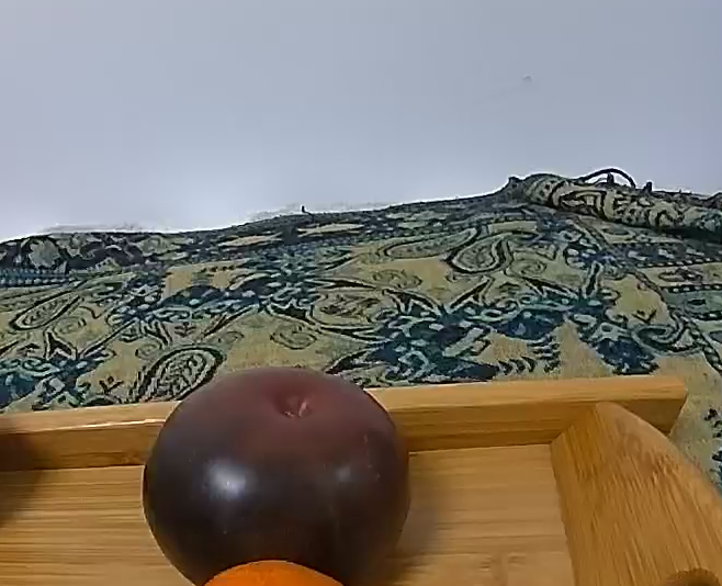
[request] Determine the distance from the spot at (79,525) to the dark purple fruit at (278,486). Give it in meters.
[reply] 0.086
[request] What is the direct line distance between the spot at (248,527) and the spot at (243,270)? Give it in meters.
[reply] 0.263
[request] Can you estimate how far the spot at (283,529) is from the spot at (401,147)? Give it in meters.
[reply] 0.444
[request] How far from the camera would you say the dark purple fruit at (278,486) is? Give it in meters.
[reply] 0.175
[request] The spot at (221,296) vs the spot at (79,525), which is nearer the lens?
[reply] spot at (79,525)
[request] Is the spot at (248,527) in front of the spot at (21,162), as seen from the camera?
[reply] Yes
